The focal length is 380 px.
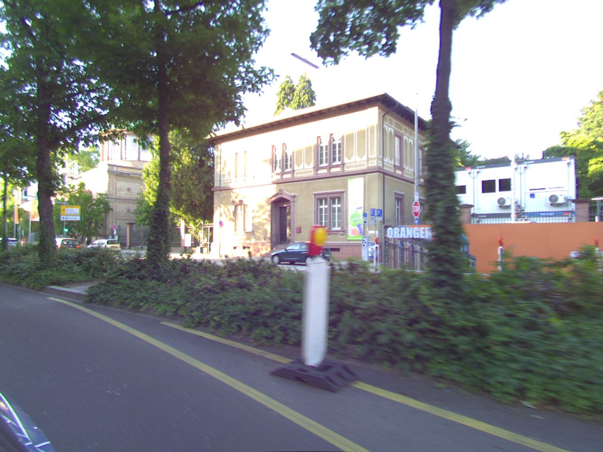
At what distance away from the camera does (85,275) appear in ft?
36.4

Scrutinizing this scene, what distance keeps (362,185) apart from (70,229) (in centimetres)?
3995

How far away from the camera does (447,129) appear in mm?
4495

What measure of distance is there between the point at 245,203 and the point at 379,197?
1215 cm

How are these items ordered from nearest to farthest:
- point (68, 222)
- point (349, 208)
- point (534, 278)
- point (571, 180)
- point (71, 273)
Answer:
point (534, 278) → point (71, 273) → point (571, 180) → point (349, 208) → point (68, 222)

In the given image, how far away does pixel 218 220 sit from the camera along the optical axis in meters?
33.6

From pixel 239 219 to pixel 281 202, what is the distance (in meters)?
4.62

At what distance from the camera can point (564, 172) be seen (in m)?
19.3

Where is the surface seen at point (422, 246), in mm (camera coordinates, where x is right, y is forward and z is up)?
(4712, 14532, -762)

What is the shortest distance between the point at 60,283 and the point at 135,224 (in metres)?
39.4

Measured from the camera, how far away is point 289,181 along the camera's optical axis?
28465 mm

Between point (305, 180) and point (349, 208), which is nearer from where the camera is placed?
point (349, 208)

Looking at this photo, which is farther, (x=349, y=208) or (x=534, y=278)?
(x=349, y=208)

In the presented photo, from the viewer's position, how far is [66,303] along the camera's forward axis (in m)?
8.43

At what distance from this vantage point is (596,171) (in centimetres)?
2479

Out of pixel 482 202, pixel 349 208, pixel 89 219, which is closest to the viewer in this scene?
pixel 482 202

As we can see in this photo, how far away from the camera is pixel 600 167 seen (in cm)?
2472

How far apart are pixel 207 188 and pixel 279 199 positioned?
939 cm

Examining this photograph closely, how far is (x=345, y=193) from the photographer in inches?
1008

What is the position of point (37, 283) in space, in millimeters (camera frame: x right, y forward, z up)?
(-7231, 10488, -1544)

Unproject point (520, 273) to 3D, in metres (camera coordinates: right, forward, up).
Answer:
(2.96, 5.00, -0.63)

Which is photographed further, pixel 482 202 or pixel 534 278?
pixel 482 202

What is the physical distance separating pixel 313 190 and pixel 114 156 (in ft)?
132
